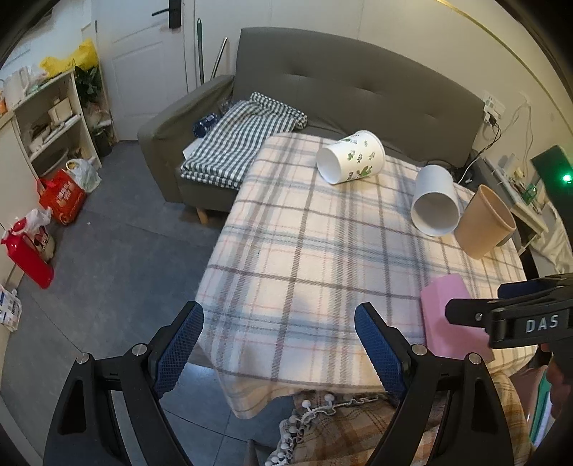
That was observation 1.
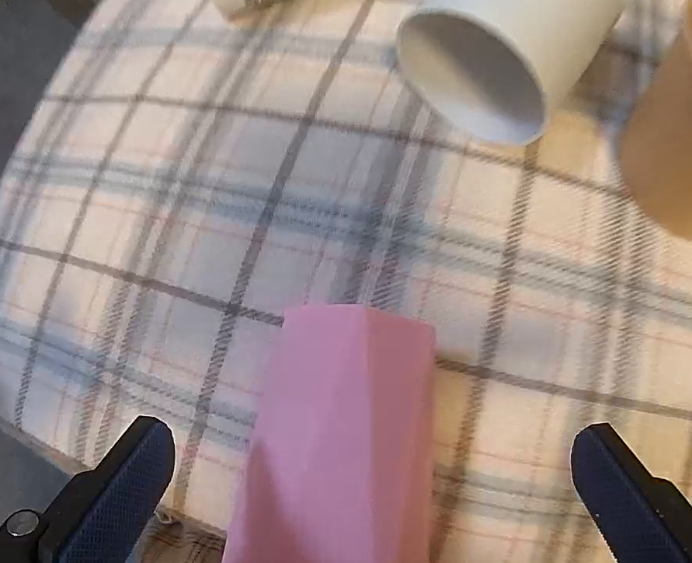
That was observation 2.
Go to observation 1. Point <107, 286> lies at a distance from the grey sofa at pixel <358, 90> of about 128.7cm.
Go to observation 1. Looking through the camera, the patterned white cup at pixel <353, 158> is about 25.5cm away.
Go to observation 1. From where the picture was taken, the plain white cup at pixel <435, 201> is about 25.3cm away.
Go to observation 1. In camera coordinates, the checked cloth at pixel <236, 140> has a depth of 64.9cm.
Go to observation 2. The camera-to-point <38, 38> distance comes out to 98.5cm.
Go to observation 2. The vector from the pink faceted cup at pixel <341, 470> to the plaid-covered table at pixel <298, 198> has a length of 12.1cm.
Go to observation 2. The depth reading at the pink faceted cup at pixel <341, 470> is 12.2cm.
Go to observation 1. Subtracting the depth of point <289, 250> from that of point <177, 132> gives 39.4cm.
